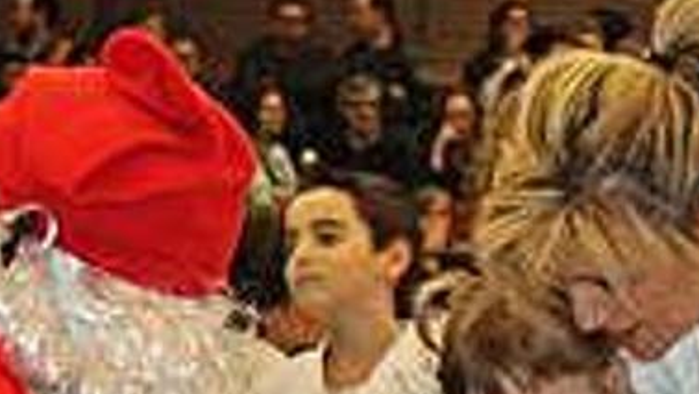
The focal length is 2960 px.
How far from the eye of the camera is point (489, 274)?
127 inches

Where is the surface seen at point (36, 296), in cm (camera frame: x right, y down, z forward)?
(-26, 8, 244)

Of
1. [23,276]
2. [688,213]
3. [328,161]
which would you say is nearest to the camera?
[23,276]

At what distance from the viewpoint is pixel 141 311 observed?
2.50 meters

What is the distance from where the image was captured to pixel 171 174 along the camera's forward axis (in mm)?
2452

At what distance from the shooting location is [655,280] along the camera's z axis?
2964mm

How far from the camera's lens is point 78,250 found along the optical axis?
2467 millimetres

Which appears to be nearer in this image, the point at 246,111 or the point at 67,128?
the point at 67,128

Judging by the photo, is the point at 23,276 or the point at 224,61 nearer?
the point at 23,276

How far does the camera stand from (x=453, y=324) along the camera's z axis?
3458 mm

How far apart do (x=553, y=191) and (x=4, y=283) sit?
29.1 inches

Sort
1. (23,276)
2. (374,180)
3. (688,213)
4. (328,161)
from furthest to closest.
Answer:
(328,161), (374,180), (688,213), (23,276)

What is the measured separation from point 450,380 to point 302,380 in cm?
197

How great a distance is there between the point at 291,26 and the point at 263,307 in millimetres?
6234

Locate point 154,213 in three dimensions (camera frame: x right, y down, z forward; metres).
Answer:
(-0.16, 0.01, 2.46)

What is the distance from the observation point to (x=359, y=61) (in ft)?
37.5

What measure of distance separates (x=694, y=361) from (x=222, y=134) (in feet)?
2.65

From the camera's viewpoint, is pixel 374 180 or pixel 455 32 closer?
pixel 374 180

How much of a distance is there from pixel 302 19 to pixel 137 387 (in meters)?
9.46

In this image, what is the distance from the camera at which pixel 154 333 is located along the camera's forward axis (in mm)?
2494

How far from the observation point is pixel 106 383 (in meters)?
2.48

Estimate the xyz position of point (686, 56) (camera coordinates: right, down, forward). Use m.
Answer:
(0.34, -0.14, 2.98)

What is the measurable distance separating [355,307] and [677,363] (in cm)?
231
